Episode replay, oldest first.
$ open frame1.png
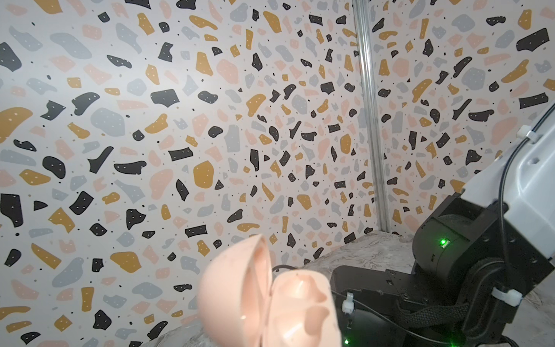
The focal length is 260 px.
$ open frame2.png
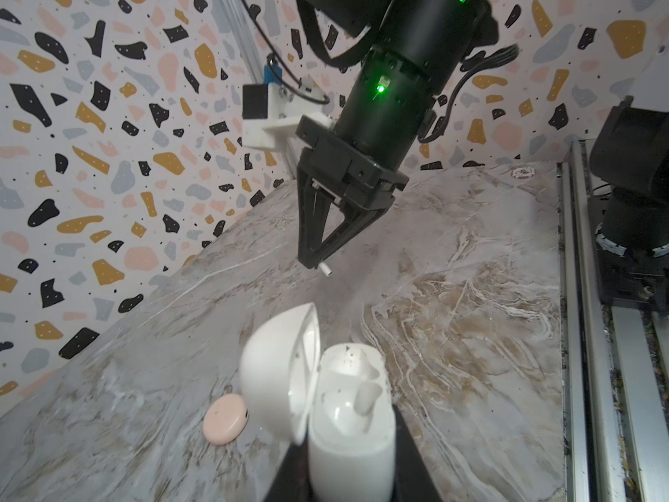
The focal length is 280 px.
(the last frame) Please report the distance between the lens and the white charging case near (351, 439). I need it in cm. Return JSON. {"estimate_cm": 5.9}
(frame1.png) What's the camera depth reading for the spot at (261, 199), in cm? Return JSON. {"estimate_cm": 76.6}
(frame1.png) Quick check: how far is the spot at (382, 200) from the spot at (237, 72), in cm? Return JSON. {"estimate_cm": 66.8}
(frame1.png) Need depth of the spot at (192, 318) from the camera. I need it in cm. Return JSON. {"estimate_cm": 66.1}
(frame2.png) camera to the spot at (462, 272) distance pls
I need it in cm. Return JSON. {"estimate_cm": 38.1}
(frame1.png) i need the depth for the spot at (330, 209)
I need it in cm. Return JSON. {"estimate_cm": 88.4}
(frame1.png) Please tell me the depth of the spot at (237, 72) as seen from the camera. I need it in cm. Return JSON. {"estimate_cm": 73.1}
